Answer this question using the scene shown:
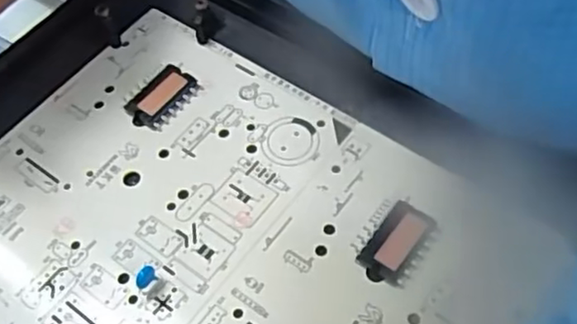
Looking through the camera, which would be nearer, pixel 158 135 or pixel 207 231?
pixel 207 231

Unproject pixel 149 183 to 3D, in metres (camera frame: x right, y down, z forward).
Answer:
(-0.062, 0.009, 0.292)

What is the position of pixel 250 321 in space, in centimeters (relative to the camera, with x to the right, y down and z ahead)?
(-1.5, 6.2, 25.4)

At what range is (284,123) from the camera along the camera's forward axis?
30.5 centimetres

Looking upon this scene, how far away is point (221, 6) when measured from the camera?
344 mm

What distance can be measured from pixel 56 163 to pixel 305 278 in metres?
0.127

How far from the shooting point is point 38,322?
0.258m

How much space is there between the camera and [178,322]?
0.256m

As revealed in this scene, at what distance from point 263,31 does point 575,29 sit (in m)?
0.168

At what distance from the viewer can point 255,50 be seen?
0.337 m

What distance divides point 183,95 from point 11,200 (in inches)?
3.57

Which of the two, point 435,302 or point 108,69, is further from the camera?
point 108,69

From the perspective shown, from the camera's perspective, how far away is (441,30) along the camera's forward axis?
0.749ft

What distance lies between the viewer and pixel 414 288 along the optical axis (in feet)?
0.844

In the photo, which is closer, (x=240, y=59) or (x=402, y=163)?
(x=402, y=163)

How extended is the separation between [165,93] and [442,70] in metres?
0.134

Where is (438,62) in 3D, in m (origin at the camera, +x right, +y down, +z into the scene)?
(0.055, -0.037, 0.242)

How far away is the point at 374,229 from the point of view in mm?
272

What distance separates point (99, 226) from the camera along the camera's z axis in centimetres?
28.0

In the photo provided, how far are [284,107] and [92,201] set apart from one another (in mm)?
97

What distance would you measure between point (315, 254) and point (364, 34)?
0.093 metres

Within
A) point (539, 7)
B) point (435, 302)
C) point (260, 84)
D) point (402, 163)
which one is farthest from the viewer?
point (260, 84)

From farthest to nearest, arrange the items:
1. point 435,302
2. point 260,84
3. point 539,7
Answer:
point 260,84, point 435,302, point 539,7
